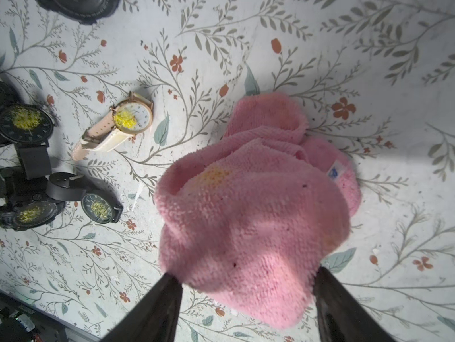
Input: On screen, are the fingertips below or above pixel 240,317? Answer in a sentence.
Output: The fingertips appear above pixel 240,317 in the picture.
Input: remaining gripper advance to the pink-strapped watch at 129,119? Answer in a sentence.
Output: I'd say 0.107 m.
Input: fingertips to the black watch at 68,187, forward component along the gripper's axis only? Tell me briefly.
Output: Roughly 0.117 m ahead of the tips.
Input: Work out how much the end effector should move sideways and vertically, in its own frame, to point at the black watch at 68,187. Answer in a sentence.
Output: The in-plane displacement from the gripper axis to the black watch at 68,187 amounts to 0.204 m to the left and 0.025 m down.
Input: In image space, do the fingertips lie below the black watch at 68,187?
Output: Yes.
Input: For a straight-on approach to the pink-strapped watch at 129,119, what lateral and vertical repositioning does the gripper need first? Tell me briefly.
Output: Just 0.109 m to the left and 0.048 m up.
